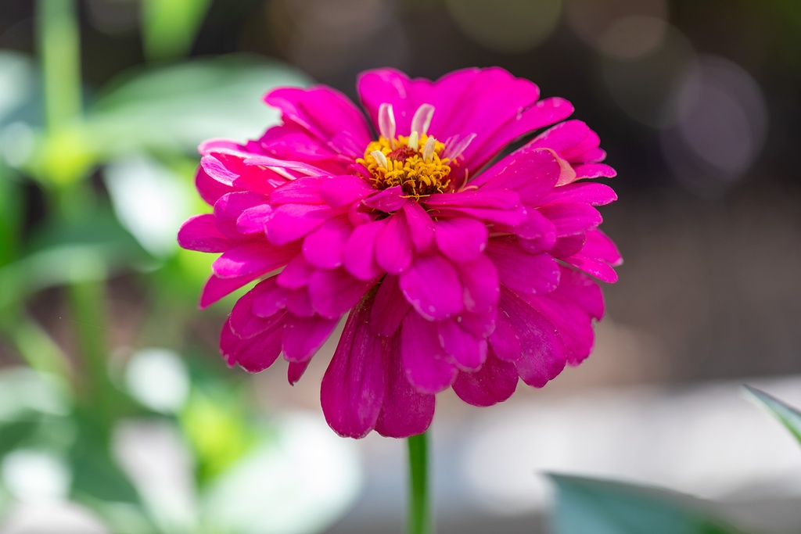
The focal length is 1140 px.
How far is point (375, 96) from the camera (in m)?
0.253
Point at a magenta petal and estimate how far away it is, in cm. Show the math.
Location: (355, 378)
Opposite edges: (348, 436), (363, 302)
Apparent size = sqrt((363 - 348)^2 + (436 - 302)^2) = 135 px
Real size ≈ 2.5 cm
Distance from the camera = focal length * real size / apparent size = 1140 * 2.5 / 135 = 21.1 cm
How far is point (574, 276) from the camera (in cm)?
22.0
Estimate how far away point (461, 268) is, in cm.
20.4
